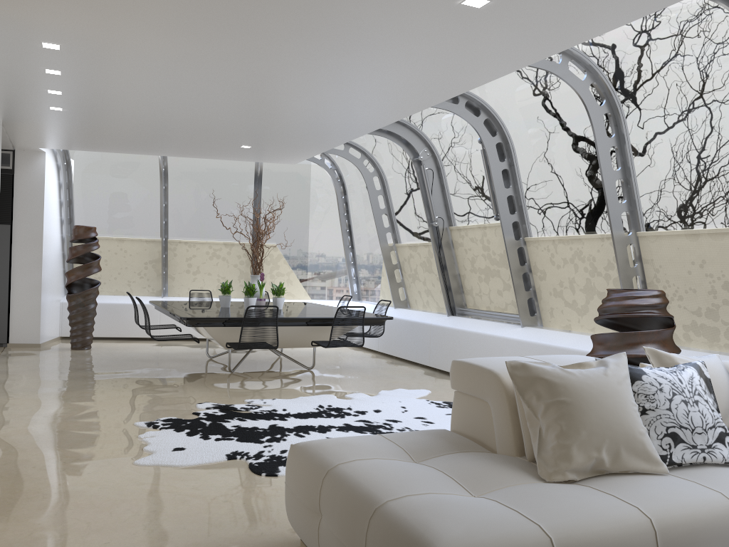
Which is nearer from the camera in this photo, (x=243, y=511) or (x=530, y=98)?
(x=243, y=511)

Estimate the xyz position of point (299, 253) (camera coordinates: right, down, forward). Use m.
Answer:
(-1.18, -0.35, 11.40)

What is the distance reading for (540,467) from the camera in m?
2.63

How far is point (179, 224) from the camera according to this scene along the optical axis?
10.9m

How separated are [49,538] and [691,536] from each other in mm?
2771

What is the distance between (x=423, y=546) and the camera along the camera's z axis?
196 centimetres

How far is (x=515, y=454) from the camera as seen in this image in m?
2.94

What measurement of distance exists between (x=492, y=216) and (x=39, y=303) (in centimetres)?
670

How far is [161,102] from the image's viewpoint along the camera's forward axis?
20.6 feet

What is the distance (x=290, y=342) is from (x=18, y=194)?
4.93m

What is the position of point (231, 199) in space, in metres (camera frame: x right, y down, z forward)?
(-2.30, -1.27, 10.90)

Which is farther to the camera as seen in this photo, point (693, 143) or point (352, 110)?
point (352, 110)

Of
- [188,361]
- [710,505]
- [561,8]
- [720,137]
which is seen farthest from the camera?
[188,361]

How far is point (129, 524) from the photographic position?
3.16m

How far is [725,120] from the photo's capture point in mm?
4758

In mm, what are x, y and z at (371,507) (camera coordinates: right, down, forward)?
(27, 849, 2293)

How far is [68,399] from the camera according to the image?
19.4ft

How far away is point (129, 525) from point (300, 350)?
6873 millimetres

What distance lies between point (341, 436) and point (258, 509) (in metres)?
1.56

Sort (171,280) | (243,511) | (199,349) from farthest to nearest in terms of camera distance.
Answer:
1. (171,280)
2. (199,349)
3. (243,511)

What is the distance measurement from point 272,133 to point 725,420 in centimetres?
579

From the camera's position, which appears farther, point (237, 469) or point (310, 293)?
point (310, 293)

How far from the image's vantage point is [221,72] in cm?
521
